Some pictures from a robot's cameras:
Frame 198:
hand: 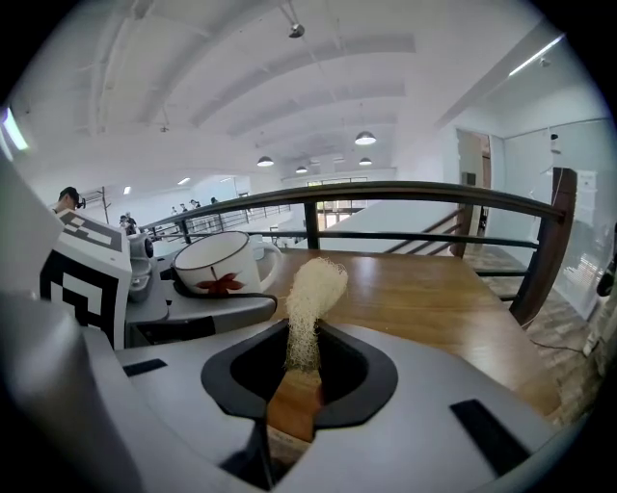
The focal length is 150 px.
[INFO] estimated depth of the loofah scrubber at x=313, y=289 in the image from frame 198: 107 mm.
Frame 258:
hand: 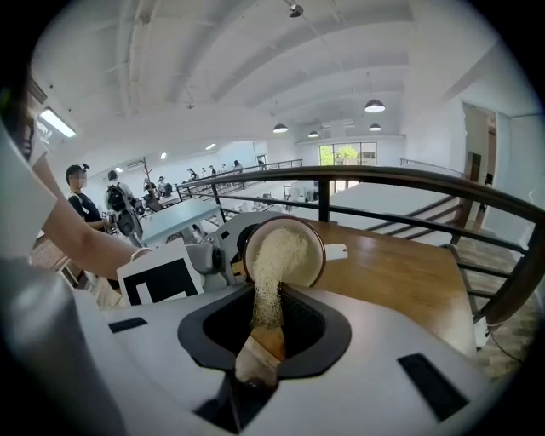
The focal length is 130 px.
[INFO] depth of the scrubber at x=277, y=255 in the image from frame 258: 109 mm.
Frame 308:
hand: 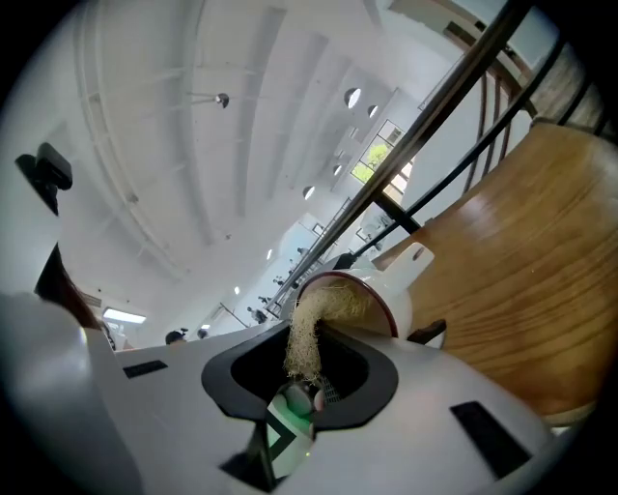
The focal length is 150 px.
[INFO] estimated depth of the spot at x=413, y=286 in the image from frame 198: 346 mm.
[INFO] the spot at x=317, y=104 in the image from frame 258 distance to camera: 3575 mm.
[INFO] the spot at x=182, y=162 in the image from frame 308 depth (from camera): 1906 mm.
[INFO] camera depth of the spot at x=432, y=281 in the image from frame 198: 349 mm.
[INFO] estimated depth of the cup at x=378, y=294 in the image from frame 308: 70 mm.
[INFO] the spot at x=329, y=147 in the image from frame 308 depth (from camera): 4996 mm.
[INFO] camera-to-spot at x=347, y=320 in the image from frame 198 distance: 282 mm.
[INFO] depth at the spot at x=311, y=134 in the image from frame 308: 3996 mm.
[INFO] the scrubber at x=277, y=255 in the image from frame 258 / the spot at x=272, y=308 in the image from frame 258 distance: 44 mm.
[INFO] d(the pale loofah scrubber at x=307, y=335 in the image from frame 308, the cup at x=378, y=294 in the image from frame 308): 52 mm.
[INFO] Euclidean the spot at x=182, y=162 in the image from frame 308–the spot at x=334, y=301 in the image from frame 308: 3246 mm.
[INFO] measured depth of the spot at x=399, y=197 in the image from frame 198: 536 mm.
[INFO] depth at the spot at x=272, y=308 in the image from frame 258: 90 mm.
